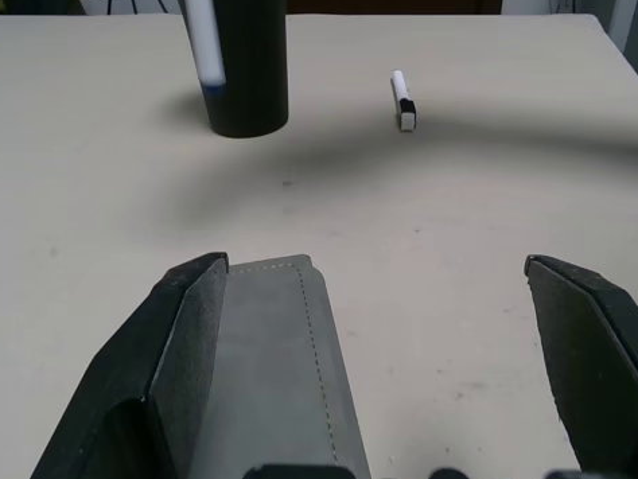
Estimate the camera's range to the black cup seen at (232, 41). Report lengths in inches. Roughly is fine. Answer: Roughly 13 in from the viewpoint.
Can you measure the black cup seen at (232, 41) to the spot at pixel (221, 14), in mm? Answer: My estimate is 18 mm.
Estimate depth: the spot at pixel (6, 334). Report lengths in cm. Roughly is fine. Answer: Looks like 24 cm.
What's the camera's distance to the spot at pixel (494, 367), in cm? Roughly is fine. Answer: Approximately 20 cm.
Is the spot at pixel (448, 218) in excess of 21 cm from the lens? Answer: Yes
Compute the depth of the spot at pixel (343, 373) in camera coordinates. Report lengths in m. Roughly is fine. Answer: It's roughly 0.18 m from the lens.
